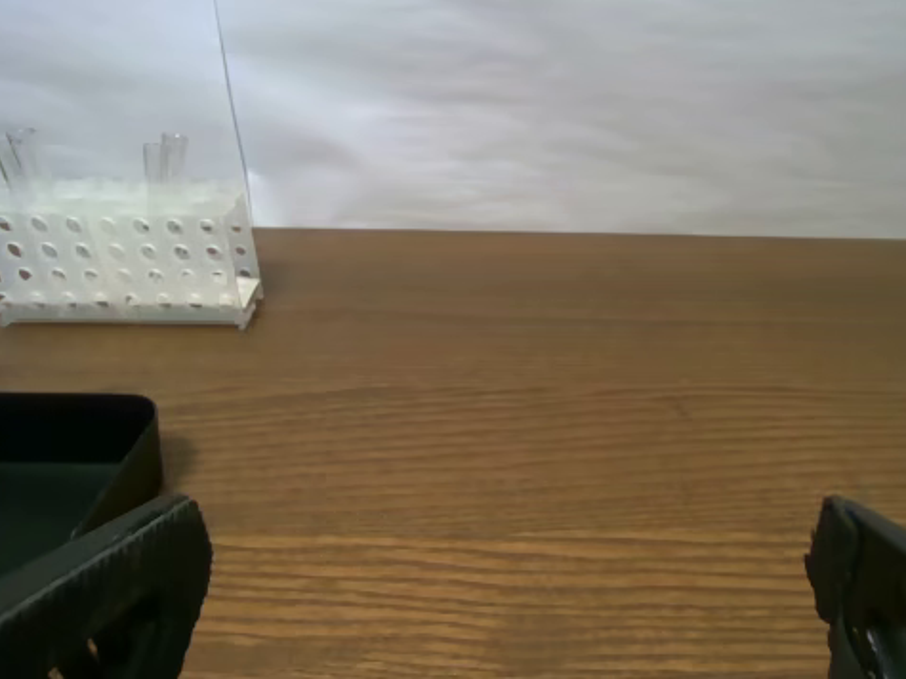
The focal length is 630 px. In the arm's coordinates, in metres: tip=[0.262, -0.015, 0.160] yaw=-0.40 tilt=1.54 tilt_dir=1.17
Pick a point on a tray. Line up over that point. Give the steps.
Tray: at (14, 430)
Going straight down, the gripper lands: below the picture
Offset right in the picture: about -0.252 m
Offset up in the picture: about 0.179 m
Picture right, in the arm's axes = (cos(yaw), sin(yaw)) = (cos(-0.40), sin(-0.40)) = (0.921, -0.389)
Picture up, in the arm's axes = (-sin(yaw), cos(yaw)) = (0.389, 0.921)
Move = offset right * picture right + offset up * picture up = -0.252 * (0.921, -0.389) + 0.179 * (0.389, 0.921) = (-0.162, 0.263) m
Goal = tip + move = (0.262, -0.015) + (-0.162, 0.263) = (0.100, 0.248) m
Length of the move = sqrt((-0.162)^2 + 0.263^2) = 0.309 m
Lined up already (within 0.02 m)? 0.309 >= 0.02, so no
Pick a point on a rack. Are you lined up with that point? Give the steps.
Rack: at (111, 262)
Going straight down, the gripper lands: below the picture
Offset right in the picture: about -0.276 m
Offset up in the picture: about 0.327 m
Picture right, in the arm's axes = (cos(yaw), sin(yaw)) = (cos(-0.40), sin(-0.40)) = (0.921, -0.389)
Picture up, in the arm's axes = (-sin(yaw), cos(yaw)) = (0.389, 0.921)
Move = offset right * picture right + offset up * picture up = -0.276 * (0.921, -0.389) + 0.327 * (0.389, 0.921) = (-0.127, 0.409) m
Goal = tip + move = (0.262, -0.015) + (-0.127, 0.409) = (0.135, 0.394) m
Length of the move = sqrt((-0.127)^2 + 0.409^2) = 0.428 m
Lined up (within 0.02 m)? 0.428 >= 0.02, so no
